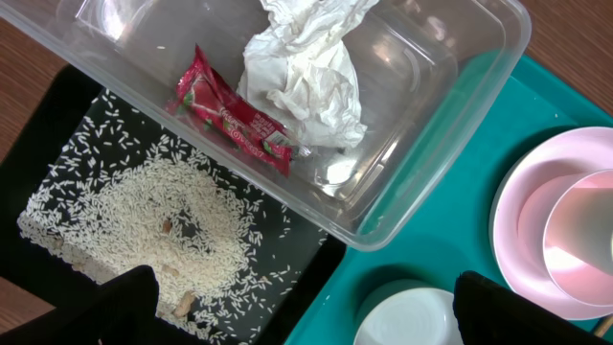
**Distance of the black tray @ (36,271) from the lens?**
286 millimetres

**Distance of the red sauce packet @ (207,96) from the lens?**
256 millimetres

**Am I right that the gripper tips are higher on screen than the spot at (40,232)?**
no

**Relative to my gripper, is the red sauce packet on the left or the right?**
left

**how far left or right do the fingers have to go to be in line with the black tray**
left by 251 millimetres

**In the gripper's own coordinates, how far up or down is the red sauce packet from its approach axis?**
up by 17 millimetres

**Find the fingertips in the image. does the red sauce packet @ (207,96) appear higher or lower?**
higher

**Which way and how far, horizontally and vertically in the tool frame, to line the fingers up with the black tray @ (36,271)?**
left by 251 millimetres, down by 136 millimetres

